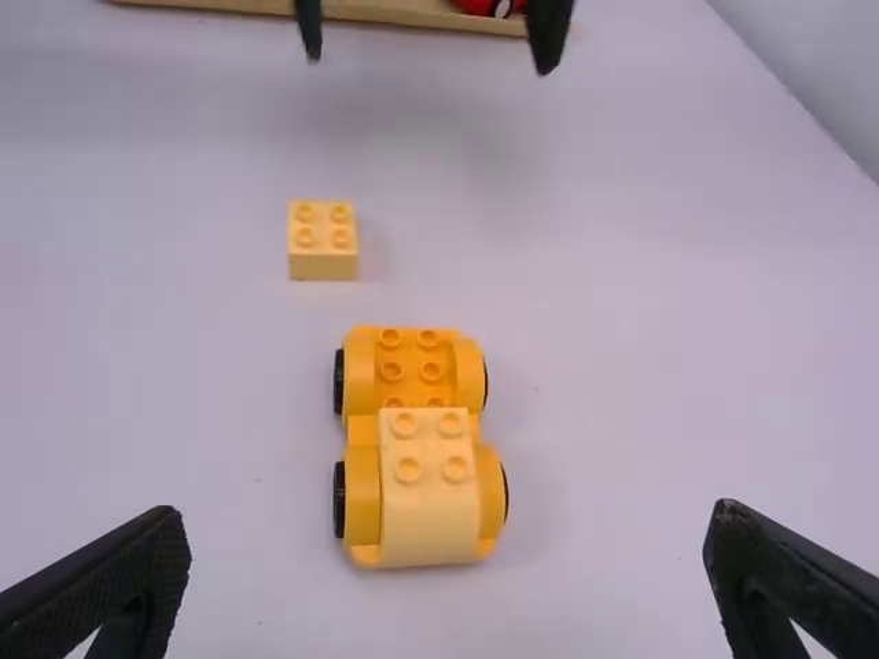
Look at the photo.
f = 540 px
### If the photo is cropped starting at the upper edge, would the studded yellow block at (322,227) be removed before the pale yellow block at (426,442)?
yes

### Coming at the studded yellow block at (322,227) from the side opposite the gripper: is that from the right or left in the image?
left

